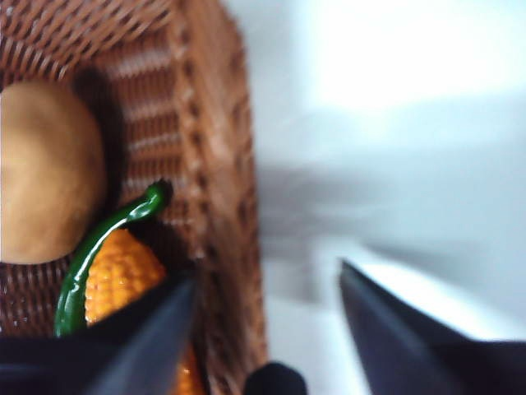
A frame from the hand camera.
Q1. Numbering the items starting from the image's right edge, which gets number 1, the potato or the bumpy corn?
A1. The bumpy corn

Q2. If the bumpy corn drifted to the left in the image and the potato didn't move, would the two get closer horizontally?
A2. Yes

Q3. If the thin green cucumber were pushed to the left in the image, would it end up nearer the photo's centre?
A3. No

Q4. A horizontal line sweeps down the photo from the top edge. Which of the potato or the bumpy corn does it touch first?
A4. The potato

